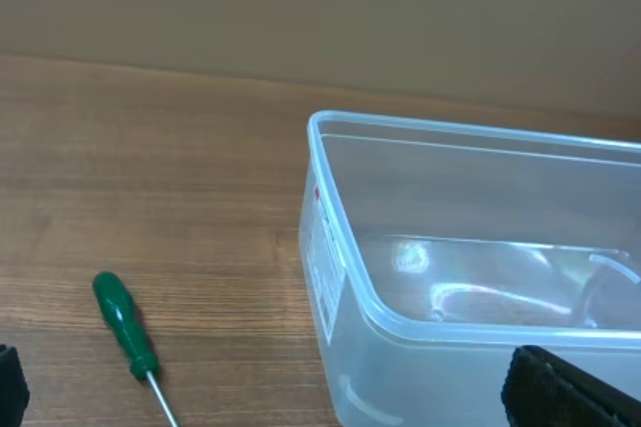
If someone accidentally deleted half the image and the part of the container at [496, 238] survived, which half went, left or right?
left
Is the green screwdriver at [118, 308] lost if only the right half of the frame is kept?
yes
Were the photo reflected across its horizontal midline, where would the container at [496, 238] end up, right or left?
right
